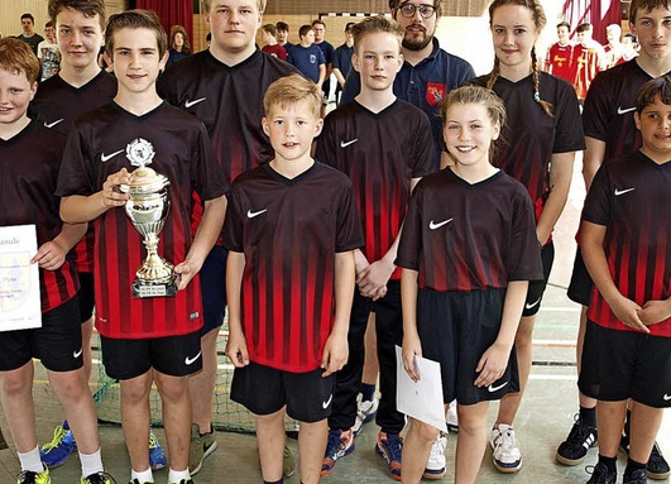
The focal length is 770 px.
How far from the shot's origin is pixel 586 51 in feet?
46.6

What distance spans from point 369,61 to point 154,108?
881 millimetres

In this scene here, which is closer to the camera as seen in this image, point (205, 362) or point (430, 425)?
point (430, 425)

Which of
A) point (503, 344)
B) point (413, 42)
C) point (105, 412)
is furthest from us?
point (105, 412)

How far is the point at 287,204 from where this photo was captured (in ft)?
9.24

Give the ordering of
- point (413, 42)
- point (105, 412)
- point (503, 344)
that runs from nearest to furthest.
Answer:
point (503, 344) < point (413, 42) < point (105, 412)

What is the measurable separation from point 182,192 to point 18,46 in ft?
2.90

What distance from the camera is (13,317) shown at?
115 inches

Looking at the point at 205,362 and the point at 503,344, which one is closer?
the point at 503,344

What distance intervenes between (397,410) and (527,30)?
1665 mm

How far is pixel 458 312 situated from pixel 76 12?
81.1 inches

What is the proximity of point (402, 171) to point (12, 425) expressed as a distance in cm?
192

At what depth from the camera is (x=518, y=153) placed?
3284 millimetres

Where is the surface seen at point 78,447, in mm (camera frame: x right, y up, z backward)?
(-1058, -849, -3190)

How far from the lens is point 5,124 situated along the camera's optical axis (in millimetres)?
2921

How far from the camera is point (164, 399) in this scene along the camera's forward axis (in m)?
3.10

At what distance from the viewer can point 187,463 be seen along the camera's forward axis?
3.22 m

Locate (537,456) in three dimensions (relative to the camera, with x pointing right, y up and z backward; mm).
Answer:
(971, -1032, -3734)

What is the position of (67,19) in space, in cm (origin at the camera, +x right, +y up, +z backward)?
(-115, 96, -331)

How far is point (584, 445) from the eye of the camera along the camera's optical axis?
372 cm

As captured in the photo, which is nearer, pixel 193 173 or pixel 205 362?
pixel 193 173

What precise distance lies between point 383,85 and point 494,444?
177cm

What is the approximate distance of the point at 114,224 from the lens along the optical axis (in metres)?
2.88
